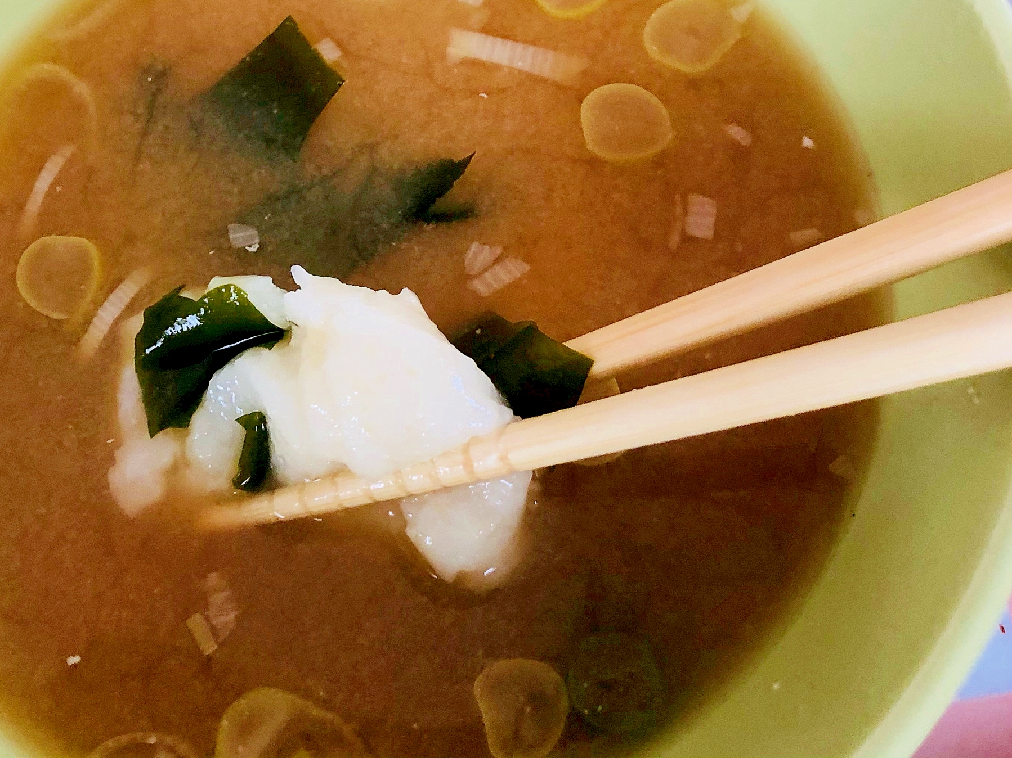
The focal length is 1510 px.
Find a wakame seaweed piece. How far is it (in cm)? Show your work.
Location: (351, 213)
Opposite edges: (261, 240), (464, 171)
Size in the image = √((464 - 261)² + (240 - 171)²) = 214 px
Real size ≈ 2.6 cm
Distance from the camera = focal length × real size / size in the image = 1510 × 2.6 / 214 = 18.3 cm
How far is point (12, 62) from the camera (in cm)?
18.9
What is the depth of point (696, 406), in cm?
13.4
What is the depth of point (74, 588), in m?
0.164
